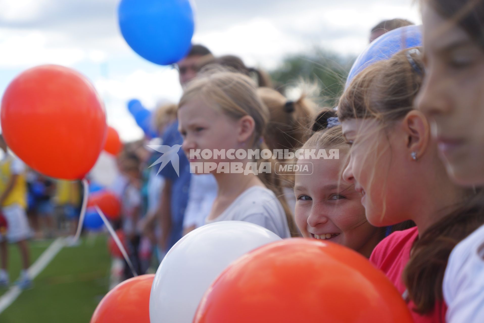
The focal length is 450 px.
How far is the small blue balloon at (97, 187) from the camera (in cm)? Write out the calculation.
Endpoints: (89, 187), (104, 187)
Actual size ≈ 32.9 cm
Size in pixels = 104 − 89 = 15 px
Distance = focal length × actual size ÷ size in pixels = 450 × 32.9 ÷ 15 = 987.0 cm
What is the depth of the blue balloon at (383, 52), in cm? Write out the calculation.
Endpoints: (348, 74), (421, 31)
Actual size ≈ 29.3 cm
Size in pixels = √((421 − 348)² + (74 − 31)²) = 85 px
Distance = focal length × actual size ÷ size in pixels = 450 × 29.3 ÷ 85 = 155.1 cm
